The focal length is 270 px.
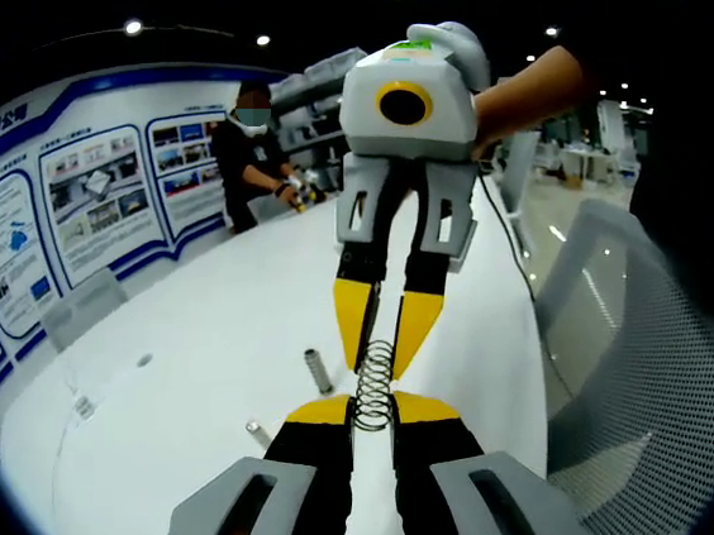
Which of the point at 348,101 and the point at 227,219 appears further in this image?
the point at 227,219

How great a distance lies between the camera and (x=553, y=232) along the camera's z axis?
7.311 ft

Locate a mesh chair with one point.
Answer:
(634, 378)

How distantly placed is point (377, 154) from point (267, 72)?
3.65 m

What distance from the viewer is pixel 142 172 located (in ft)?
5.12

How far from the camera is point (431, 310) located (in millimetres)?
125

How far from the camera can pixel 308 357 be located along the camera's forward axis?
24.3 centimetres

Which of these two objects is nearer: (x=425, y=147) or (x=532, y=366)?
(x=425, y=147)

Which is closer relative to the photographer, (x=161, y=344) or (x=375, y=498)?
(x=375, y=498)

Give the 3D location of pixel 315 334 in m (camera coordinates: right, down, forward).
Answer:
(-0.058, 0.094, 0.368)

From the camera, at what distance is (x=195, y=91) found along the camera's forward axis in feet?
6.08

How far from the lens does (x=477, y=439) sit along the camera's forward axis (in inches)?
6.83

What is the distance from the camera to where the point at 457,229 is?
13.5cm

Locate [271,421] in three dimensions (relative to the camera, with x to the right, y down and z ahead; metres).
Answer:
(-0.090, 0.160, 0.236)

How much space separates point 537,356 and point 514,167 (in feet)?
3.44

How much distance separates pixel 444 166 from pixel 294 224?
3.420ft

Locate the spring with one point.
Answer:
[371,383]

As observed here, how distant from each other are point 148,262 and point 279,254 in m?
1.73

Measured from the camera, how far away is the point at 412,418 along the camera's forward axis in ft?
0.27
